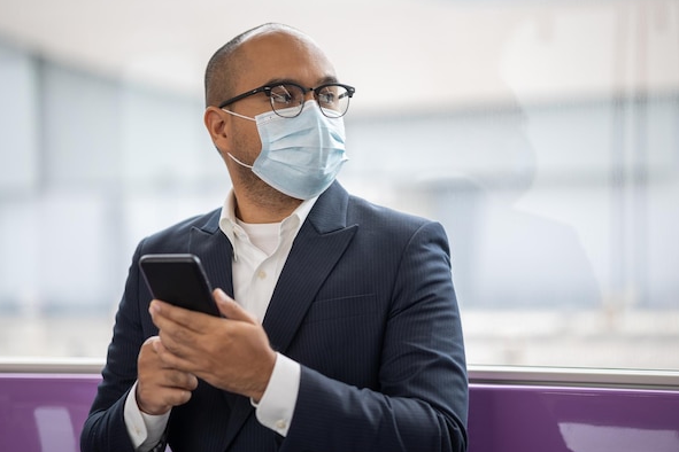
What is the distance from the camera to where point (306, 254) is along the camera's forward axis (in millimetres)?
1653

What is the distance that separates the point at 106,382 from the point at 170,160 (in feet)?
2.75

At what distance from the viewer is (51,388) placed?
213 cm

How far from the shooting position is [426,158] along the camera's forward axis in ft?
6.97

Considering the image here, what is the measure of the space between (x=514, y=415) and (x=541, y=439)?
8cm

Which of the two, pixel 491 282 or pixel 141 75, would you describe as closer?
pixel 491 282

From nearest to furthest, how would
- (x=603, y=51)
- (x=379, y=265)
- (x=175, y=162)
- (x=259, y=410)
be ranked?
(x=259, y=410), (x=379, y=265), (x=603, y=51), (x=175, y=162)

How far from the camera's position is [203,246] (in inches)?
69.9

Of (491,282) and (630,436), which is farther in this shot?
(491,282)

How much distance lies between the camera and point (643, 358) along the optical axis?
1.93 metres

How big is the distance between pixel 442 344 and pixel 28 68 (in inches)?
69.4

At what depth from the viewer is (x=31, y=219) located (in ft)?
8.38

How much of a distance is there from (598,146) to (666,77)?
23cm

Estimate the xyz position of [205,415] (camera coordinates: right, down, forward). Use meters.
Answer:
(-0.29, 0.41, 1.65)

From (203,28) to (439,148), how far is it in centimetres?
85

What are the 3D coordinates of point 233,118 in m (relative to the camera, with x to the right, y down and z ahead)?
(-0.24, -0.25, 1.79)

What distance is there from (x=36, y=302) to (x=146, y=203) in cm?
52

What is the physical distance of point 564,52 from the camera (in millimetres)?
1972

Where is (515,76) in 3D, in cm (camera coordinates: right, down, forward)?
(46, -39, 201)

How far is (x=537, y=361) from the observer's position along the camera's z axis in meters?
2.02

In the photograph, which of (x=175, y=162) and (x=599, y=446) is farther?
(x=175, y=162)

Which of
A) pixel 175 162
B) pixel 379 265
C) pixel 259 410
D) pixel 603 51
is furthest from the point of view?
pixel 175 162

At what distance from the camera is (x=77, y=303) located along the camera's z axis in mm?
2500
